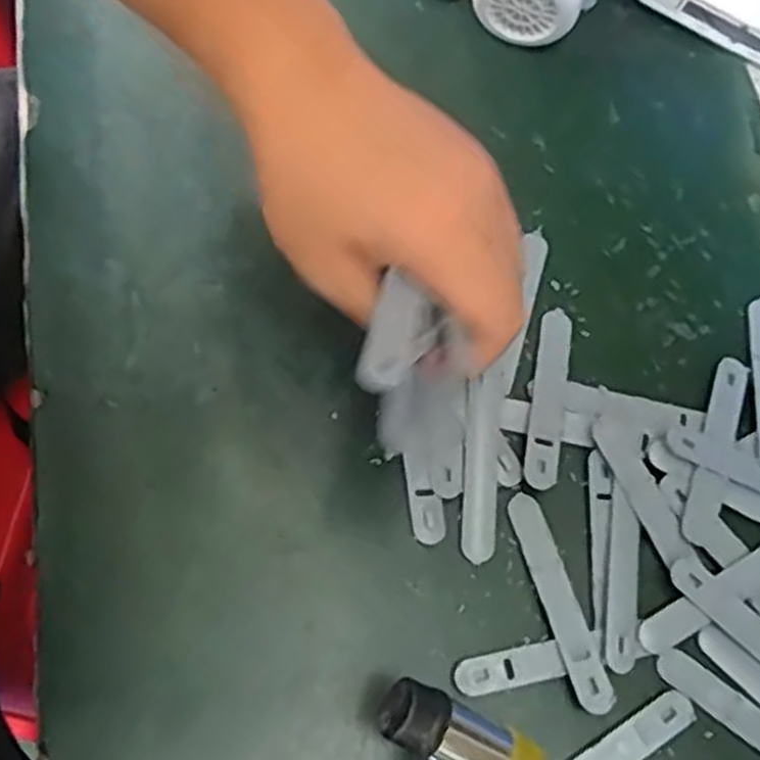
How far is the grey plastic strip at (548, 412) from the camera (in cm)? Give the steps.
Edge pixels: (558, 309), (539, 491)
Physical size ≈ 8.7 cm
Size in pixels = √((558 - 539)² + (491 - 309)²) = 183 px
Focal length ≈ 820 px
Depth = focal length × physical size / size in pixels = 820 × 8.7 / 183 = 39.0 cm
